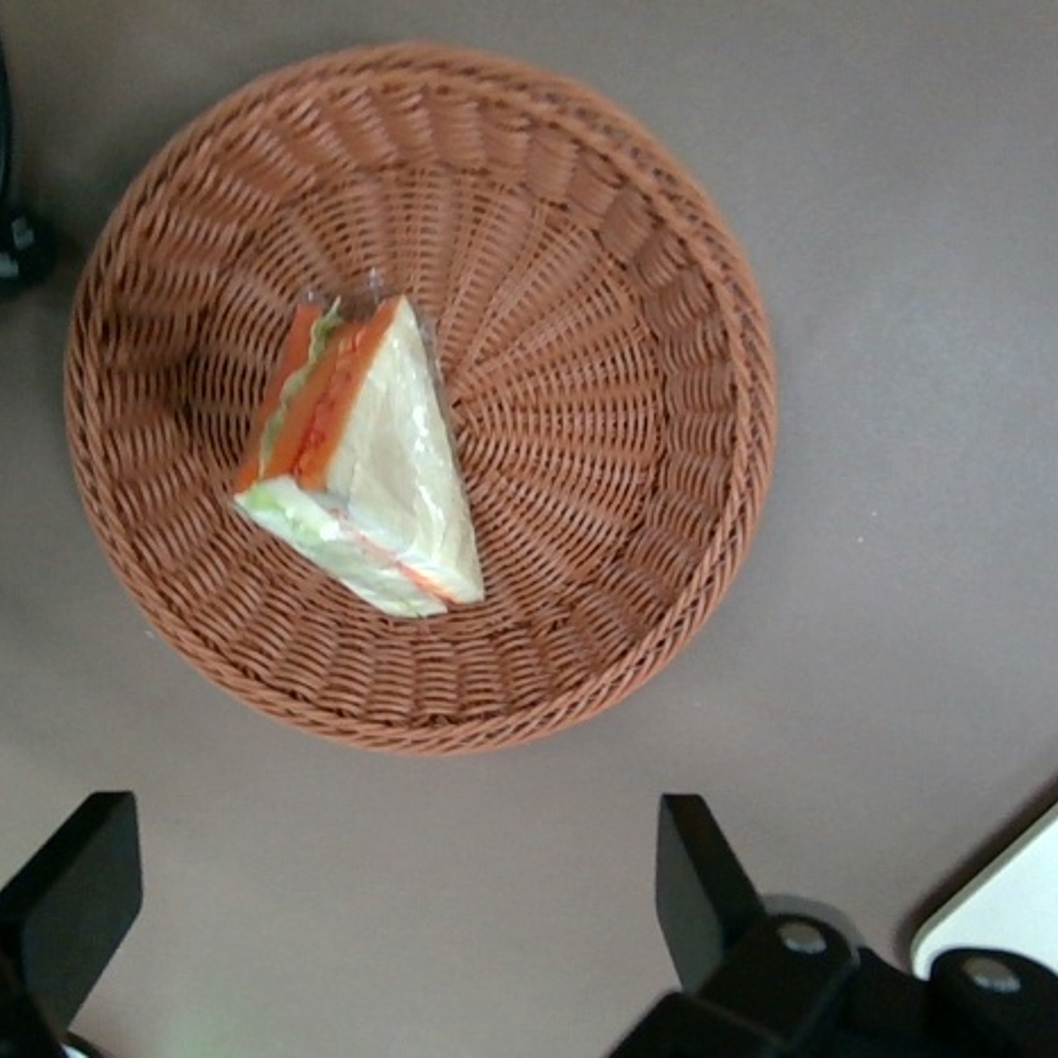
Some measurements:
Of the basket and the wedge, the one with the larger depth is the basket.
The breadth of the basket is about 28.7 cm.
